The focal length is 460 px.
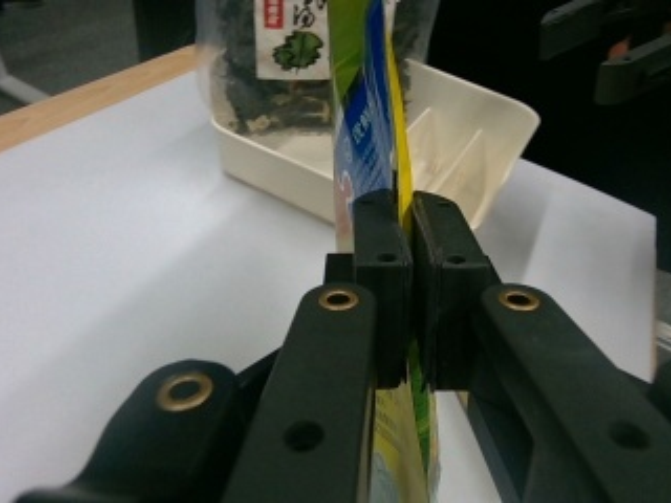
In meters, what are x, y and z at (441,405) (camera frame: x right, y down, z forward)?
(0.064, 0.092, 0.267)

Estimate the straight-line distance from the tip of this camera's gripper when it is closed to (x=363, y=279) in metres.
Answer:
0.029

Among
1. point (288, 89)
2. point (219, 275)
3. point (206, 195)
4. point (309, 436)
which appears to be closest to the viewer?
point (309, 436)

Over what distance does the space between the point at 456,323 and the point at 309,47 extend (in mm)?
296

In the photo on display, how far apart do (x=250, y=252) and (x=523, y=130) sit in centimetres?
23.4

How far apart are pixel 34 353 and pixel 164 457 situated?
26.1 cm

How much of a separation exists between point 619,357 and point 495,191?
15.1 cm

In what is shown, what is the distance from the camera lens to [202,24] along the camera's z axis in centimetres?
32.0

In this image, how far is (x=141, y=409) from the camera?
56 millimetres

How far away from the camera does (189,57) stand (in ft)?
1.820

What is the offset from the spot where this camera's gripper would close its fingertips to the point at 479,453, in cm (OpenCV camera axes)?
(6.7, 11.9, 14.3)

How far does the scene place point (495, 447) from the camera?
0.237ft

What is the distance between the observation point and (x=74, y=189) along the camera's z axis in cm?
35.7

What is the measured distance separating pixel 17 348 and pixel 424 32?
341mm

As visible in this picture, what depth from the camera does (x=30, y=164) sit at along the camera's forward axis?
0.370 m

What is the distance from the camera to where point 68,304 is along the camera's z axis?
0.286 meters

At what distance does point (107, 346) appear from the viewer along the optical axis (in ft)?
0.885

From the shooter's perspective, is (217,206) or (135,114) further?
(135,114)

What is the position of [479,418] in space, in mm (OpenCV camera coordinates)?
(26, 30, 80)

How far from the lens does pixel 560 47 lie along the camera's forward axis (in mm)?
256

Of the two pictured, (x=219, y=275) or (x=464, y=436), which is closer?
(x=464, y=436)

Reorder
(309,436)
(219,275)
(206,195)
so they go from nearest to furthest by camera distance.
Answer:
(309,436)
(219,275)
(206,195)

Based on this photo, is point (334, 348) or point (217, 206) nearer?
point (334, 348)

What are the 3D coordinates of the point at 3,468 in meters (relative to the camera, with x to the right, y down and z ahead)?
(-0.151, 0.100, 0.221)

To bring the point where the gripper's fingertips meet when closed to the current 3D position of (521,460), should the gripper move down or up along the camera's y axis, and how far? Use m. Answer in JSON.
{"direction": "down", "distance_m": 0.036}

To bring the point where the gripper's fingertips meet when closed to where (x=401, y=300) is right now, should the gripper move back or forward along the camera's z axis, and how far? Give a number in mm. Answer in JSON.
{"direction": "back", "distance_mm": 25}

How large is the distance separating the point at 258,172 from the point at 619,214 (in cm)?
35.3
